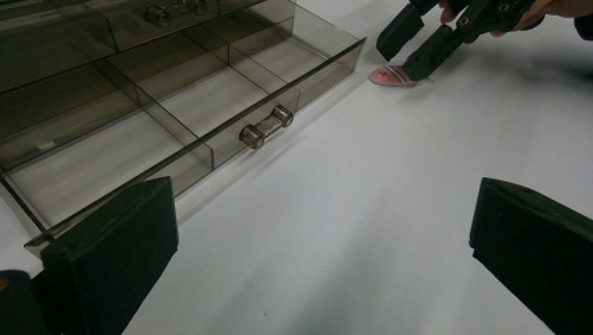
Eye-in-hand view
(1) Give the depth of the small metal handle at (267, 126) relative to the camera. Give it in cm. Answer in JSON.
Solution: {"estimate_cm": 17.4}
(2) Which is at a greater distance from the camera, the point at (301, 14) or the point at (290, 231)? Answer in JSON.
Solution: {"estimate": "point at (301, 14)"}
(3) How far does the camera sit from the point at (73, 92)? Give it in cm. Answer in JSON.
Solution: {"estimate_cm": 16.3}
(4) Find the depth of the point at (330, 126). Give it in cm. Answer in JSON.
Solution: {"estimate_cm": 20.5}
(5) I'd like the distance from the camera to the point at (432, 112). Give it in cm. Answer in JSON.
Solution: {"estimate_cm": 23.2}
